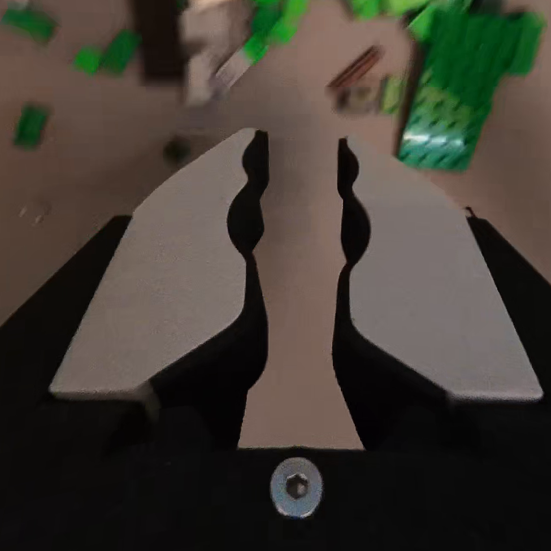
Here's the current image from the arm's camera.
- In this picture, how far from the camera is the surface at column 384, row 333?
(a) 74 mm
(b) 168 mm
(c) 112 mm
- (a)
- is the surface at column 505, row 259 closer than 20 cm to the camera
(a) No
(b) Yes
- (b)
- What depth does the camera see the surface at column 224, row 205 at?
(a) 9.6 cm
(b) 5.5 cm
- (a)
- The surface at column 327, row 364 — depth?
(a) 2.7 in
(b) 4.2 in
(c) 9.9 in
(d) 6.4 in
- (c)
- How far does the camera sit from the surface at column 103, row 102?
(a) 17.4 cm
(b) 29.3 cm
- (a)
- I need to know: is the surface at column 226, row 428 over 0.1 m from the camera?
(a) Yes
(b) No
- (a)
